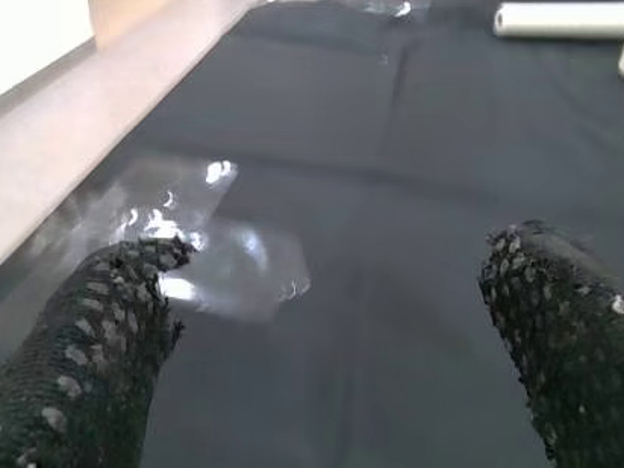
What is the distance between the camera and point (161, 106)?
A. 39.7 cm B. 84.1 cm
A
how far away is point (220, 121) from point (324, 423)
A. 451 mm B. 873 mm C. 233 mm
C
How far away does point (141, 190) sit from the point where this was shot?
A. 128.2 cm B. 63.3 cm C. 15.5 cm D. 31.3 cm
D
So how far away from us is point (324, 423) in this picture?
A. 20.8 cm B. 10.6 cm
A
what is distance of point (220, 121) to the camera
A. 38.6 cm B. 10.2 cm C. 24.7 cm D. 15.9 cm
A
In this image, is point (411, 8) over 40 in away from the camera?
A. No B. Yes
A
